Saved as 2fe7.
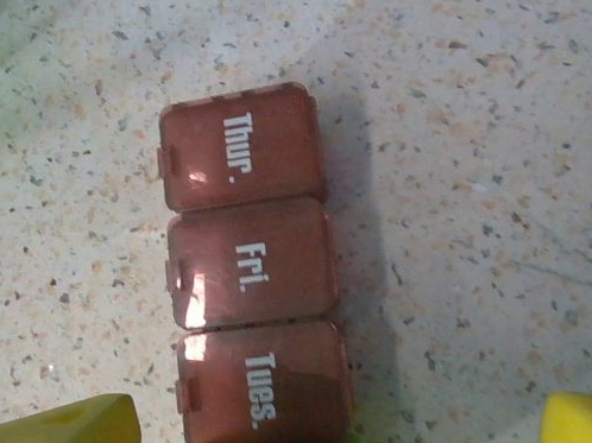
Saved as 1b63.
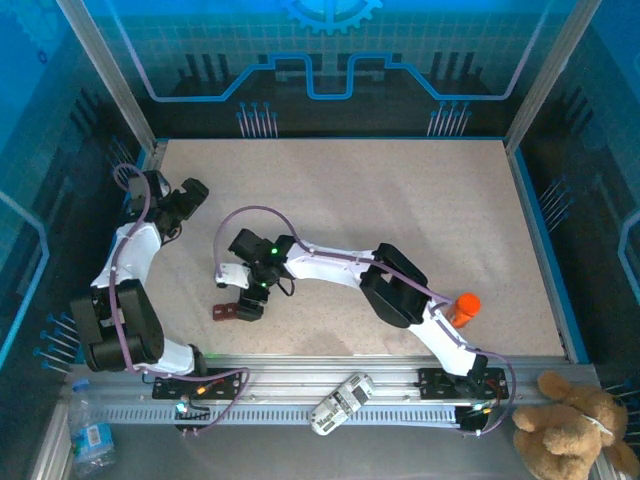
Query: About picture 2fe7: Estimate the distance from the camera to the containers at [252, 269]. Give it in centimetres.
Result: 11.1
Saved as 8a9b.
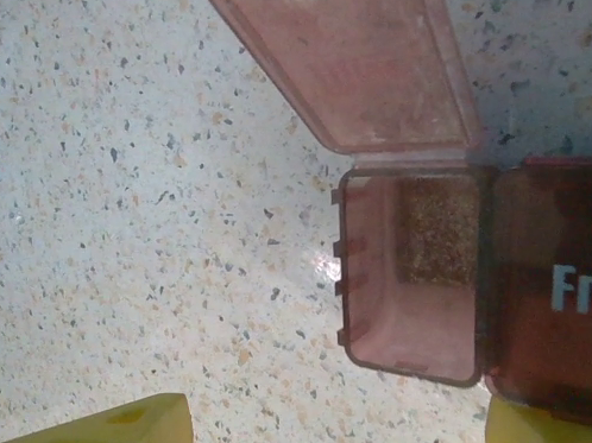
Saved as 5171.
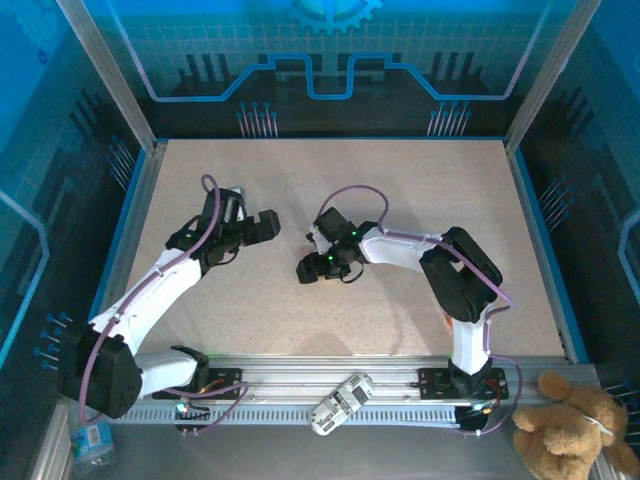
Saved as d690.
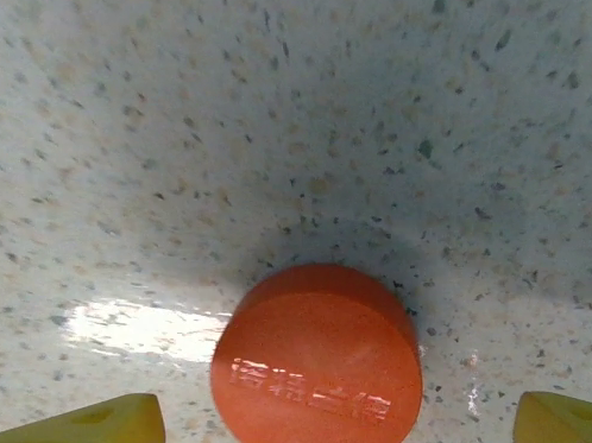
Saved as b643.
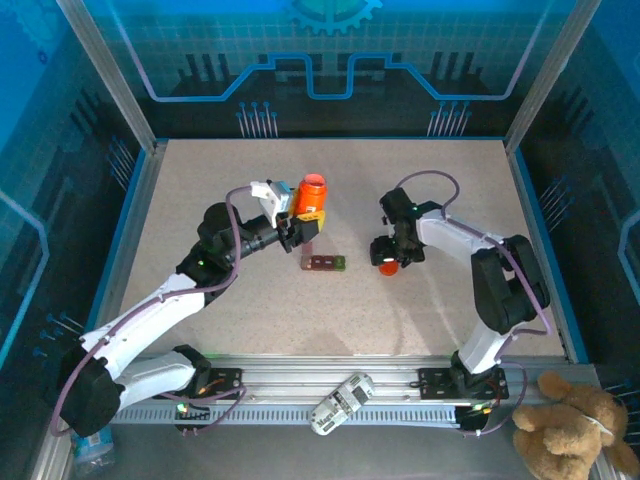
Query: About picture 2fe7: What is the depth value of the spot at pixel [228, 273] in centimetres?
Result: 11.2
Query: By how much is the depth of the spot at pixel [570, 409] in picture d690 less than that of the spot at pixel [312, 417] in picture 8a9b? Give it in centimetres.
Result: 5.1
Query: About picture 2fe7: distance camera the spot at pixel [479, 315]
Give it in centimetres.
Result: 11.8
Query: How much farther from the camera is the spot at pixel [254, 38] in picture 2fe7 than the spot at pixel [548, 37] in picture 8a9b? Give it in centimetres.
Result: 6.1
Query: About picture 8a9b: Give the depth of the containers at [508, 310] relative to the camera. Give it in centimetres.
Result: 7.1
